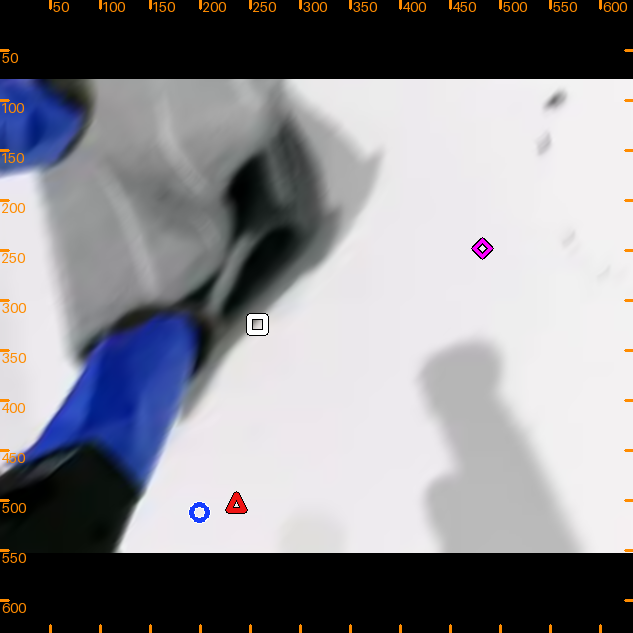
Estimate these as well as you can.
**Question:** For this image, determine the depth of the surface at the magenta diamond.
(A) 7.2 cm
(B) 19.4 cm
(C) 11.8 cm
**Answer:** (B)

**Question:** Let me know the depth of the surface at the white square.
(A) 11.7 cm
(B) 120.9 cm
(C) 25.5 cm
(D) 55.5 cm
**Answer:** (C)

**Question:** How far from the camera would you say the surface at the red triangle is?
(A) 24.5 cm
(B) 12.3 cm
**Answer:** (A)

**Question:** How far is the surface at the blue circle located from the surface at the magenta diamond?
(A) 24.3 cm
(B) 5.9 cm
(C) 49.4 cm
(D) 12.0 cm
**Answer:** (D)

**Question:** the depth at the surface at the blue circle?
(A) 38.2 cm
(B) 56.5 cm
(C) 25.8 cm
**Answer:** (C)

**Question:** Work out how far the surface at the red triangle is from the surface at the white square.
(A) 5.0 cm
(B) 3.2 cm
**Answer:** (A)

